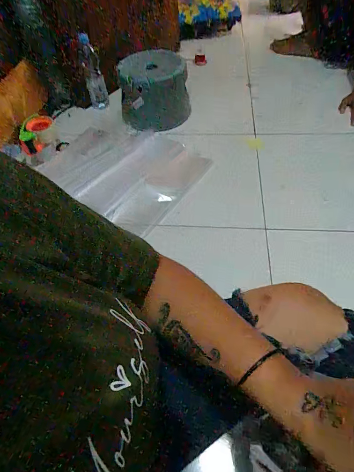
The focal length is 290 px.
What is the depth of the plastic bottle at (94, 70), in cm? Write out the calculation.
Opposite edges: (81, 32), (102, 108)
True span ≈ 26.6 cm
Span in the image = √((102 - 81)² + (108 - 32)²) = 79 px
Distance from the camera = focal length × true span / span in the image = 290 × 26.6 / 79 = 97.6 cm
